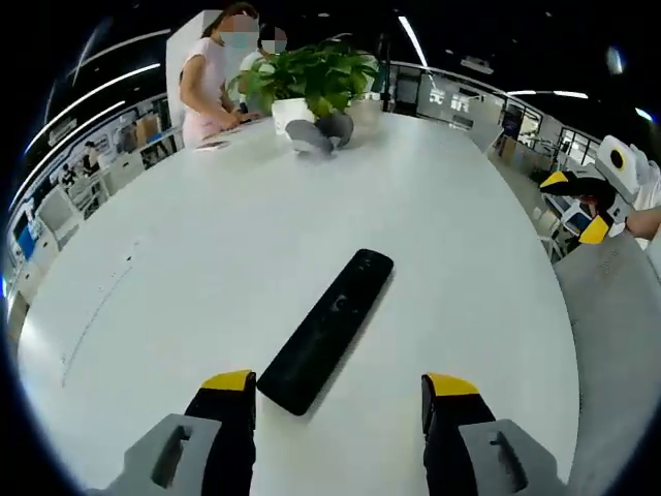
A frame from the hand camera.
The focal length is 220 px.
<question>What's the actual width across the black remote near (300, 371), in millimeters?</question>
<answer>~37 millimeters</answer>
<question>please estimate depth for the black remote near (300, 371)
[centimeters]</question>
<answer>~13.0 centimeters</answer>
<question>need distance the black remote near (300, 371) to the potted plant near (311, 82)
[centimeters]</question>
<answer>~54.2 centimeters</answer>
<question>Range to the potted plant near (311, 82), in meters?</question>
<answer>~0.362 meters</answer>
